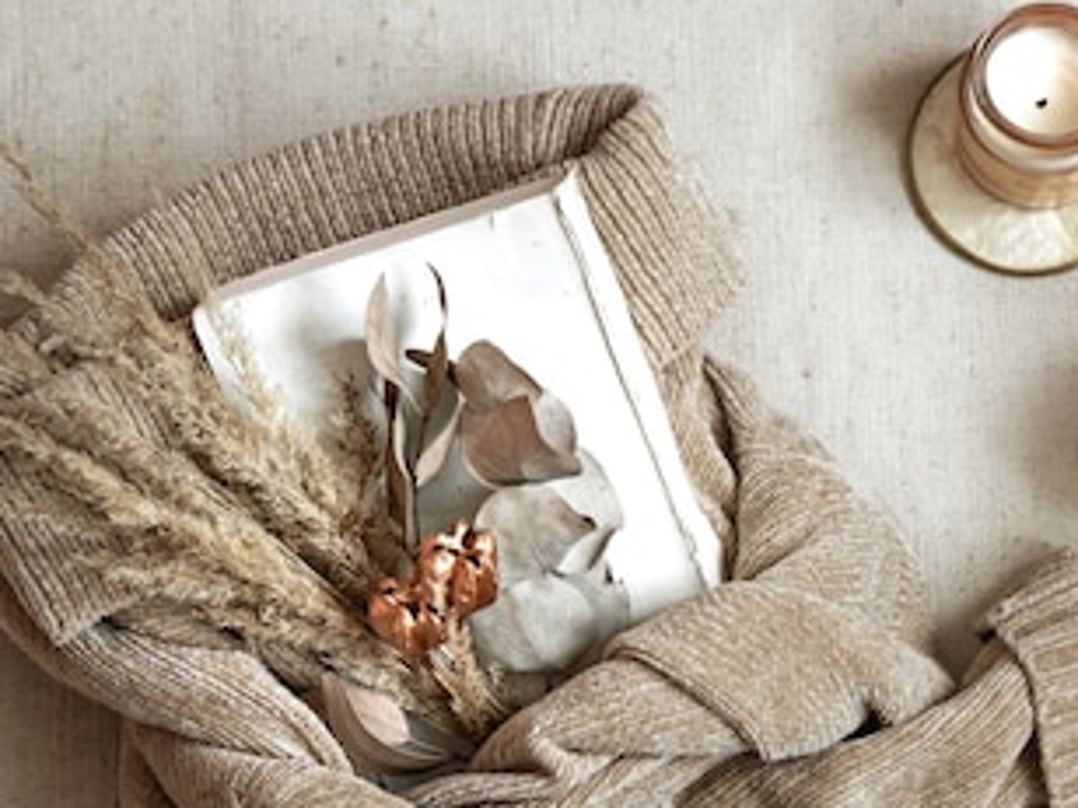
Say whether the white book at pixel (509,306) is located less than 50 cm from the camera that shot this. Yes or no?
Answer:
no
Camera-to-white candle at pixel (1044,106) range?
Answer:
Estimated at 103.8 cm.
Q: distance between the white candle at pixel (1044,106) and the white book at pixel (509,306)?
Answer:
Straight line: 21.8 cm.
Depth reading at point (936,68)?
Answer:
108.1 cm, roughly.
distance point (862,585) and point (495,302)
Answer:
Around 16.5 cm, point to point.
how far away is point (726,603) from point (936,68)
Answer:
Straight line: 24.6 cm.
